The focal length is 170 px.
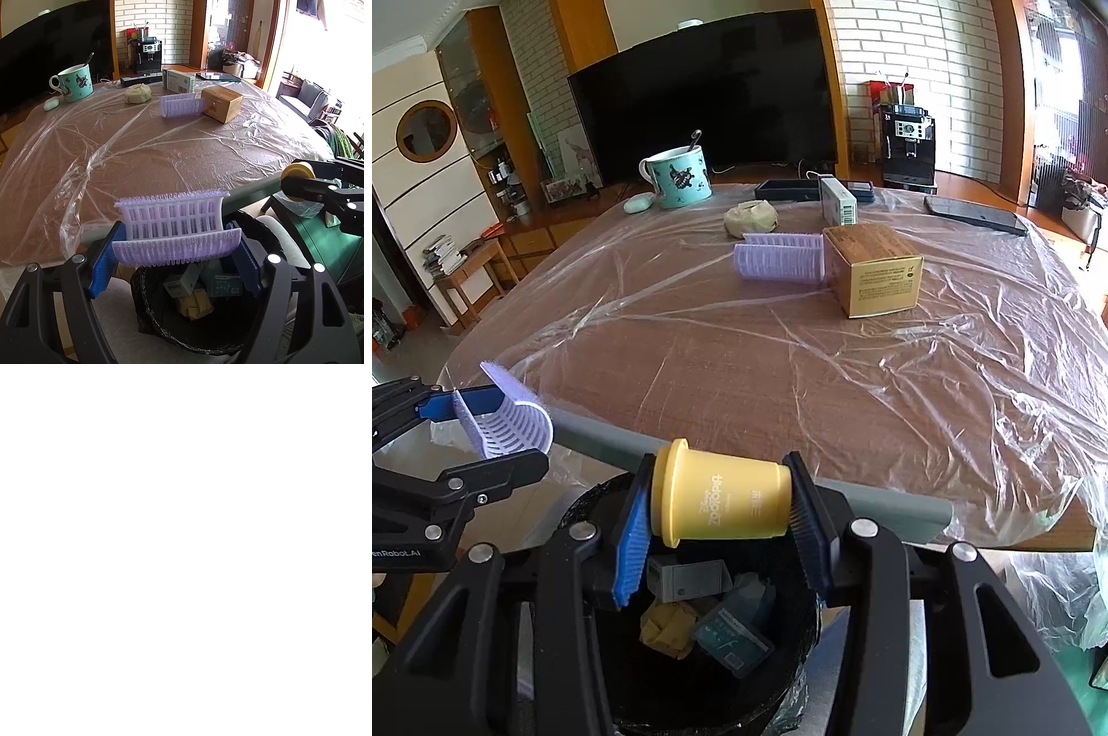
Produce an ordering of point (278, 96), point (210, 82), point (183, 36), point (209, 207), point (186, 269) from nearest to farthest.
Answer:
point (209, 207), point (186, 269), point (210, 82), point (183, 36), point (278, 96)

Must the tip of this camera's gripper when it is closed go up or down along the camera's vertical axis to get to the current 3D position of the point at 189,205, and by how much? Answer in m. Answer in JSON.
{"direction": "up", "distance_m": 0.021}

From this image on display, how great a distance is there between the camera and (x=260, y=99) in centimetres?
38.6

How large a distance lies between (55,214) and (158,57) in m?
1.47

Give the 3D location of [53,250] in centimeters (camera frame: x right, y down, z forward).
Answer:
(-13.0, 7.0, 12.8)

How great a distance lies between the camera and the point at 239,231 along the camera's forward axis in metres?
0.09

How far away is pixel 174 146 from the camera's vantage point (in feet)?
0.76

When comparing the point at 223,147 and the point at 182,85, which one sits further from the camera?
the point at 182,85

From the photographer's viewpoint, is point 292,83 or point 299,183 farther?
point 292,83

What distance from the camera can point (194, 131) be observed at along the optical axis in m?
0.26

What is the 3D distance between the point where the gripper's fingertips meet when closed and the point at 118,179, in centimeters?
10.0

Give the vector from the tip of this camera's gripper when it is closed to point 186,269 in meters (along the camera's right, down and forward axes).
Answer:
(0.017, 0.149, 0.199)

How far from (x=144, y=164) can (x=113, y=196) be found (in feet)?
0.19

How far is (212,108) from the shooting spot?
0.28m

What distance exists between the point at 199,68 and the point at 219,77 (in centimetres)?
133.5

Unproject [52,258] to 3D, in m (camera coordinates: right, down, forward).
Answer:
(-0.128, 0.077, 0.123)

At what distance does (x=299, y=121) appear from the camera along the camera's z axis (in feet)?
1.12

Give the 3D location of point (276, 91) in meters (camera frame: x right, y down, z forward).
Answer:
(1.100, -1.045, 1.568)

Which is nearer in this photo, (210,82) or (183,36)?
(210,82)

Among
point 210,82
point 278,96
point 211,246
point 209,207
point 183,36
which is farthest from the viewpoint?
point 278,96

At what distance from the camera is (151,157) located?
21.6 cm

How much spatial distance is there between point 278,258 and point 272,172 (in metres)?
0.18

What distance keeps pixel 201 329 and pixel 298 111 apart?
2.38 meters

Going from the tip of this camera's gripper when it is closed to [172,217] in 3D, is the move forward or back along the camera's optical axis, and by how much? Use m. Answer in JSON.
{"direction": "back", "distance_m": 0.028}

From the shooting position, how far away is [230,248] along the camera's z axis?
0.286 feet

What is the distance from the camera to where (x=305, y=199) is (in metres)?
0.12

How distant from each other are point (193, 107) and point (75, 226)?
0.24m
